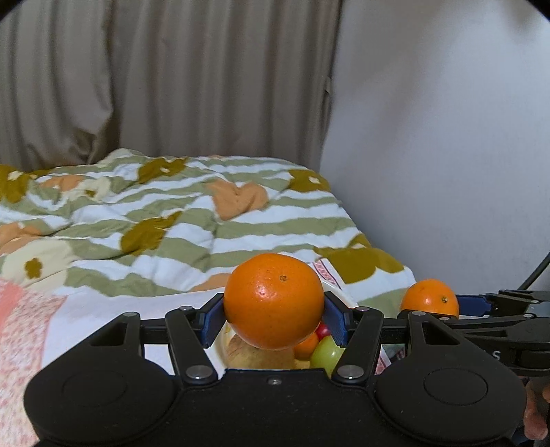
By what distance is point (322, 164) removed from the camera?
1.355 m

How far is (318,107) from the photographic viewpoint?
3.914 ft

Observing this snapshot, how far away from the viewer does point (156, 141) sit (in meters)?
1.204

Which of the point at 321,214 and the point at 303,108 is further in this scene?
the point at 303,108

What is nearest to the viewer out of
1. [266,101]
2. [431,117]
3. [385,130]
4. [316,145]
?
[431,117]

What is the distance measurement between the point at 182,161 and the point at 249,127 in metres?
0.426

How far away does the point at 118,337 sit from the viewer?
3.30 inches

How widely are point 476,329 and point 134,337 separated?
167 mm

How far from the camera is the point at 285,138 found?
1.397 metres

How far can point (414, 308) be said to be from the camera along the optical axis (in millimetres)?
176

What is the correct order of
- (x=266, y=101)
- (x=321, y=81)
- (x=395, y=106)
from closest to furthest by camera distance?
(x=395, y=106) → (x=321, y=81) → (x=266, y=101)

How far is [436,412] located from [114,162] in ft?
4.214

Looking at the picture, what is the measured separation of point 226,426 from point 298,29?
1.434m

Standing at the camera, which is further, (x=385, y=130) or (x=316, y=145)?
(x=316, y=145)

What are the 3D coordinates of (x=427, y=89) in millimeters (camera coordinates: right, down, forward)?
(498, -494, 627)

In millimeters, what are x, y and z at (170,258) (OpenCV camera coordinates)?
(-254, 45, 587)

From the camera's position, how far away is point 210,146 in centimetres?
129.6

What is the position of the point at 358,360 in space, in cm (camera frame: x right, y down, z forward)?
(2.5, 3.6, 6.7)

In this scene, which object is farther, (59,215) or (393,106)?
(393,106)

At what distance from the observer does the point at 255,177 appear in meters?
1.037

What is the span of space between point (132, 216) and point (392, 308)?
0.808 metres

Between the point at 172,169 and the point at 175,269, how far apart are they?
25.63 inches

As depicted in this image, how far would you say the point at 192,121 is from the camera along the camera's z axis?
3.881 ft
